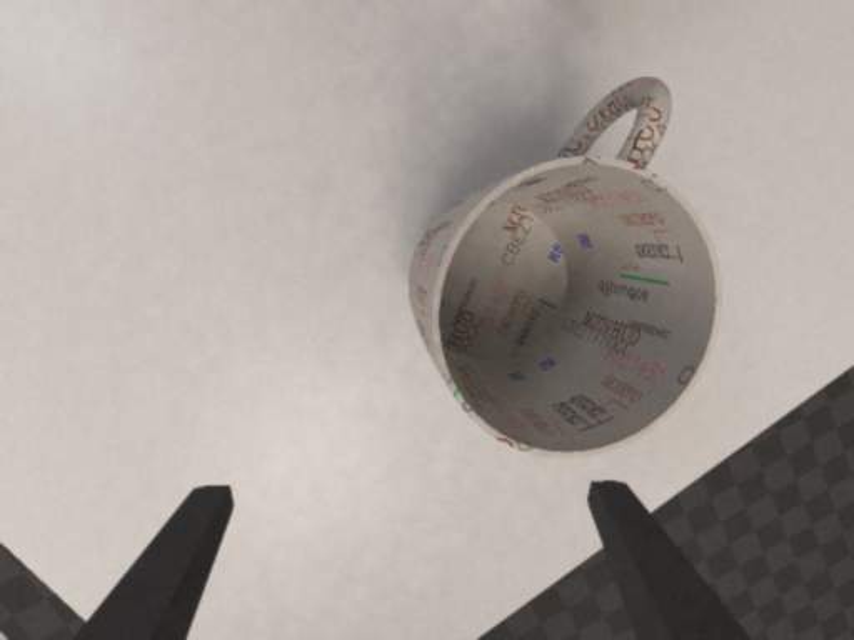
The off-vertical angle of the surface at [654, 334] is 1 deg.
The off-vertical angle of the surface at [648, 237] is 1 deg.
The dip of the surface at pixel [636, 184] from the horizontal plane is 89 deg.
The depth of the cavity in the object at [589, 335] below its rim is 100 mm.
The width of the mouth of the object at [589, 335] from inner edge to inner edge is 85 mm.
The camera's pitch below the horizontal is 77 deg.
